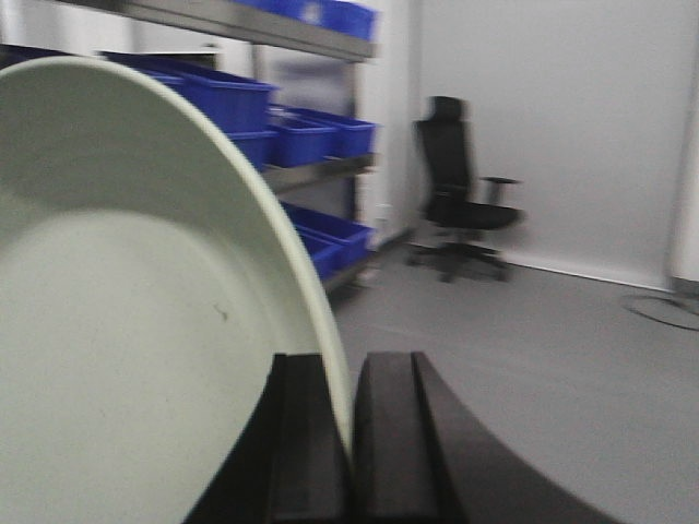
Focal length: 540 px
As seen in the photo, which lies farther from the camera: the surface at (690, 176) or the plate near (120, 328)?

The surface at (690, 176), I'd say.

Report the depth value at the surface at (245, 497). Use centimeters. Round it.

Somewhere near 7 cm.

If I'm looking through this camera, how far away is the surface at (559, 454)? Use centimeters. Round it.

Roughly 160 cm.

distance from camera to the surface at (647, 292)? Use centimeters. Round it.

The surface at (647, 292) sits about 289 cm away.

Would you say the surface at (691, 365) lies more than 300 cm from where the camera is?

No.

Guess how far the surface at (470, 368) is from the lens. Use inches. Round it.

Its depth is about 82 in.

